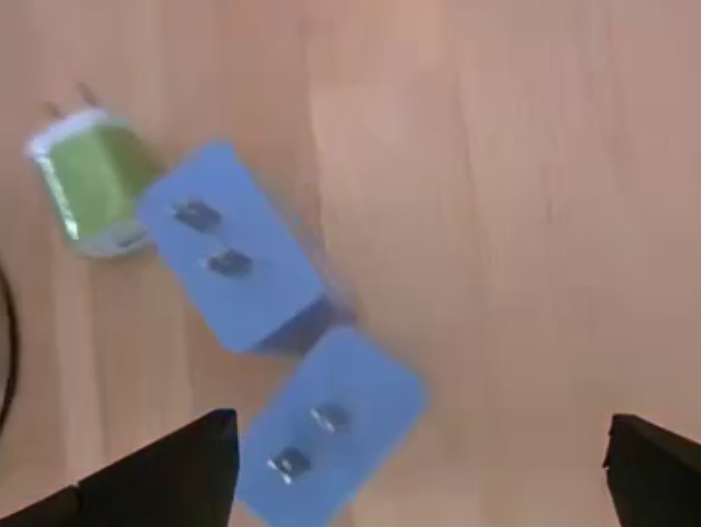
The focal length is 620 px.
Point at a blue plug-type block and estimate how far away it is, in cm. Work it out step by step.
Pixel: (332, 426)
Endpoints: (258, 515), (388, 356)
Span in pixels = √((388 - 258)² + (515 - 356)²) = 205 px
Physical span ≈ 4.8 cm
Depth = focal length × physical span / span in pixels = 620 × 4.8 / 205 = 14.5 cm
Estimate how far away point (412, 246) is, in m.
0.191
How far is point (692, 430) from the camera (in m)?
0.175
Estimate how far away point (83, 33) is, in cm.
21.4
